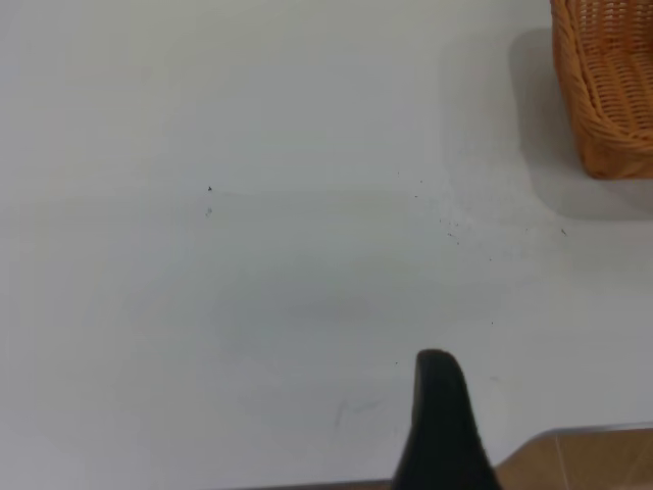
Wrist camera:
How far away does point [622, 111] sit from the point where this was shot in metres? 0.513m
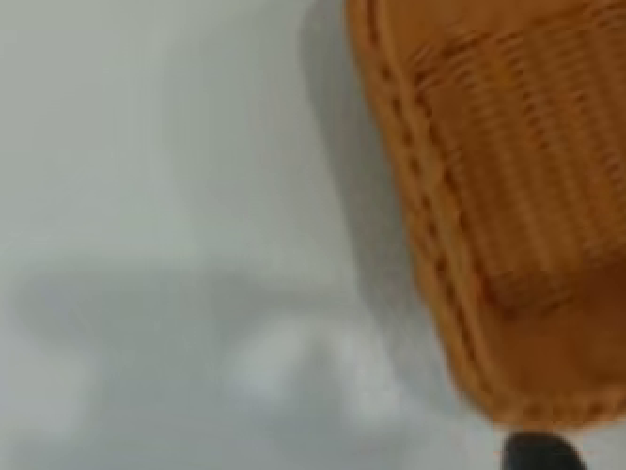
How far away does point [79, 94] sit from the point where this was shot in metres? 0.499m
